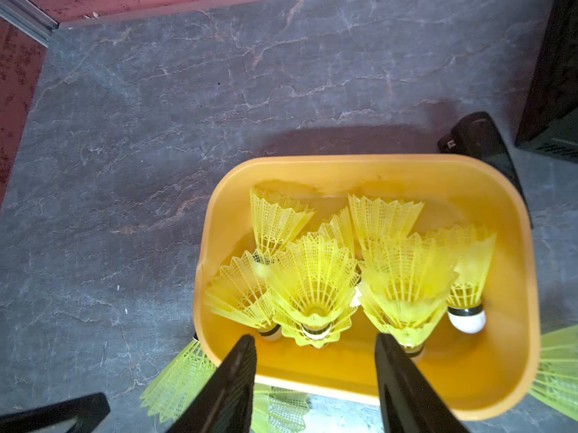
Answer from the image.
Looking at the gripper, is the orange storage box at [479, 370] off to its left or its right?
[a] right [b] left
a

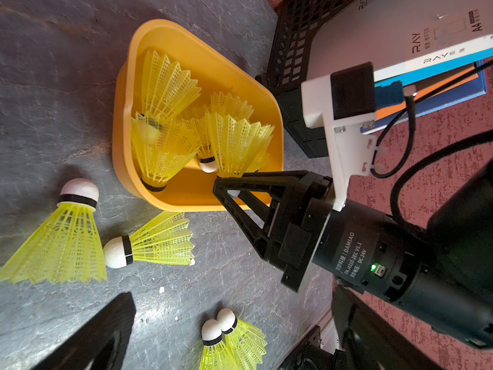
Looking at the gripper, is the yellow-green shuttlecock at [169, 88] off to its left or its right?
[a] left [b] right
a

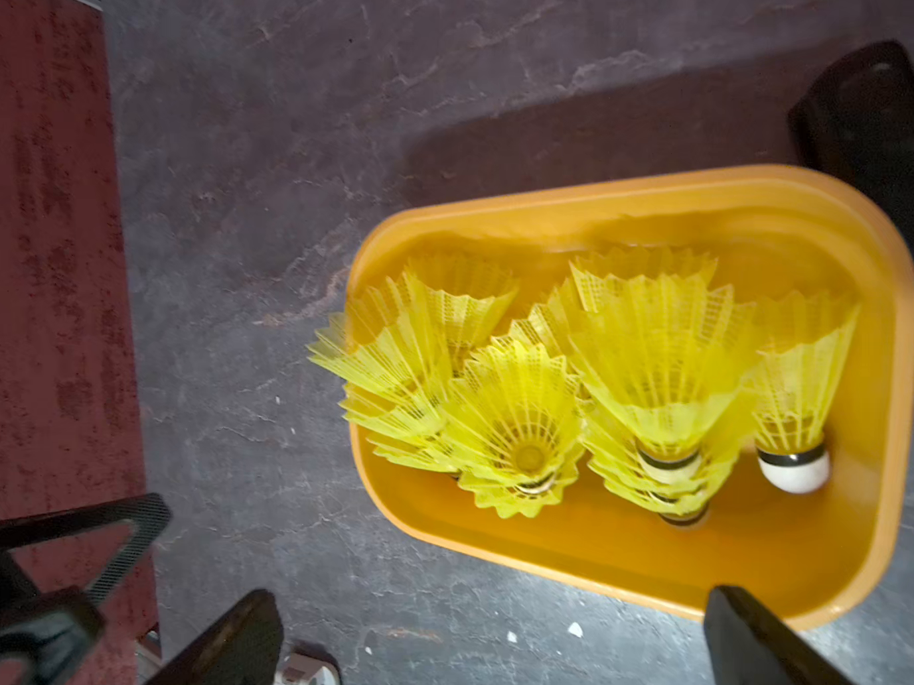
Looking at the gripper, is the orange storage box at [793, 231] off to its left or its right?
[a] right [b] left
a

